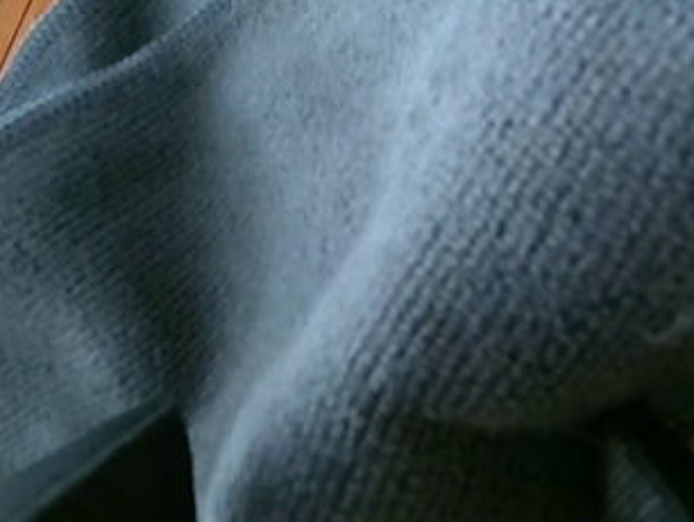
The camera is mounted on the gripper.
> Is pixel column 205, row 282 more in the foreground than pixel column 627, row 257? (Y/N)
N
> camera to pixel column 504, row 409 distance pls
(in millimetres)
105
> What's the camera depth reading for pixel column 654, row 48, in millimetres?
89
